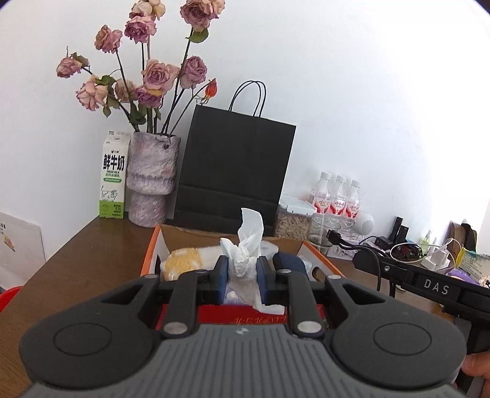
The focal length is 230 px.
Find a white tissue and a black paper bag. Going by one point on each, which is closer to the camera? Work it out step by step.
White tissue: pixel (242, 272), depth ≈ 14.1 cm
Black paper bag: pixel (237, 155), depth ≈ 54.3 cm
Depths: 14.1 < 54.3
Closer to the camera: white tissue
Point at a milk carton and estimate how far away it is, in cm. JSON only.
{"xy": [116, 145], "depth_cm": 50.8}
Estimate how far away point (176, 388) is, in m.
0.035
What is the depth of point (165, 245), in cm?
44.5
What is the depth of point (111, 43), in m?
0.343
